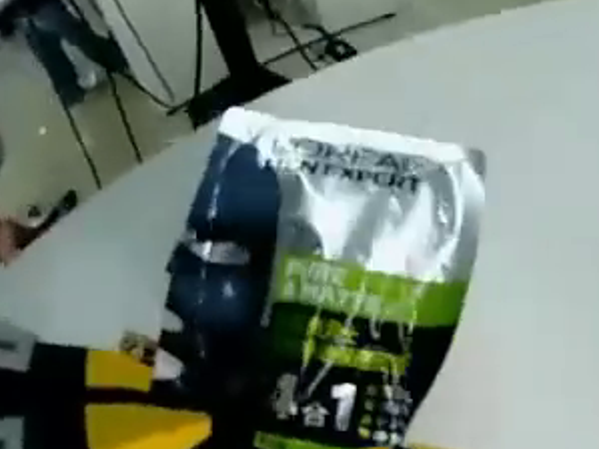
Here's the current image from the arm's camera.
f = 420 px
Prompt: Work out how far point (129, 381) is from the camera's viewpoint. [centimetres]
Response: 13.6

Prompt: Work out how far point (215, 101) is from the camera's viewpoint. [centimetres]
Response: 164.1

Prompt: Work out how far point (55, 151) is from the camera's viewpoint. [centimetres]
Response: 206.0

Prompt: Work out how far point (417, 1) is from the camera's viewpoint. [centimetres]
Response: 190.3

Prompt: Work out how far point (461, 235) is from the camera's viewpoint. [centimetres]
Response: 14.5

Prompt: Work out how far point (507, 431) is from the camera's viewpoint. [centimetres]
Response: 14.2

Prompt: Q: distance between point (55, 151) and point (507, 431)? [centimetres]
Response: 247.8

